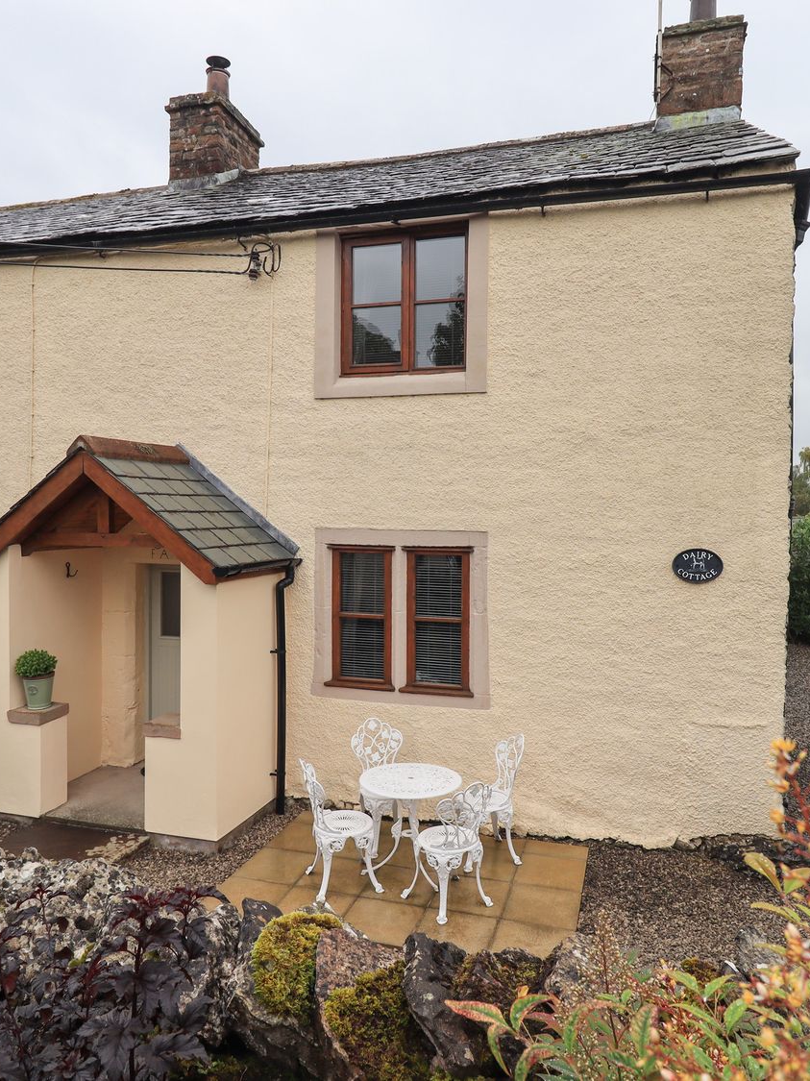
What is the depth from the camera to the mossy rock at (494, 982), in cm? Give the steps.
Edges: (454, 979), (544, 979)
True size across the line of sight ≈ 33.9 cm
Size in pixels = 544 - 454 = 90 px
Focal length ≈ 710 px
Distance = focal length × true size / size in pixels = 710 × 33.9 / 90 = 267.4 cm
